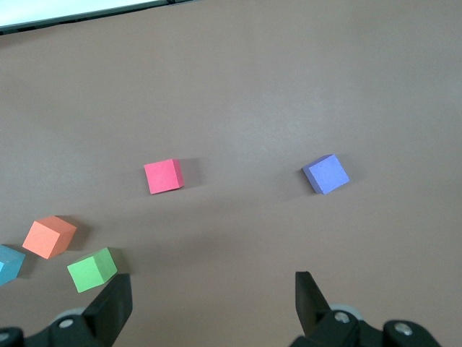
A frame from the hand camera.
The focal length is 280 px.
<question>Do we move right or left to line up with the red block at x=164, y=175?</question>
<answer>left</answer>
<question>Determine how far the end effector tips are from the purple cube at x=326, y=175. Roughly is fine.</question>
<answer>approximately 0.43 m</answer>
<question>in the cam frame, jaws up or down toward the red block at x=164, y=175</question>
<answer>up</answer>
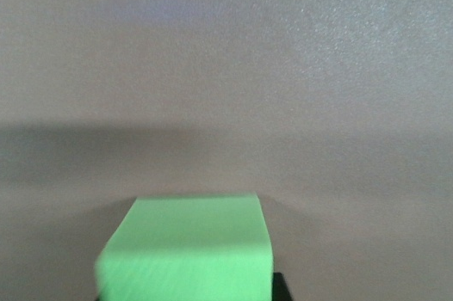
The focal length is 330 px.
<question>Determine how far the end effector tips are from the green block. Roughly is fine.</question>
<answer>approximately 0.05 m</answer>
